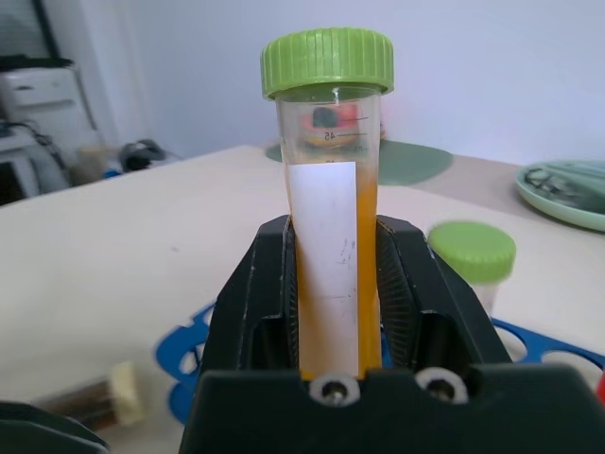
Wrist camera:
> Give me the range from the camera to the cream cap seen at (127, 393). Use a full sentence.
The cream cap seen at (127, 393) is at a depth of 7.7 inches.
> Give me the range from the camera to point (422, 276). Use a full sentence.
Point (422, 276) is at a depth of 2.8 inches.
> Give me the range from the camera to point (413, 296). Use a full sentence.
Point (413, 296) is at a depth of 2.7 inches.
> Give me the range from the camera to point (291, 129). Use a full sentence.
Point (291, 129) is at a depth of 3.4 inches.
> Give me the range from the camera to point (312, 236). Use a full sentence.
Point (312, 236) is at a depth of 3.5 inches.
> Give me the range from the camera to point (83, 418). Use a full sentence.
Point (83, 418) is at a depth of 7.4 inches.
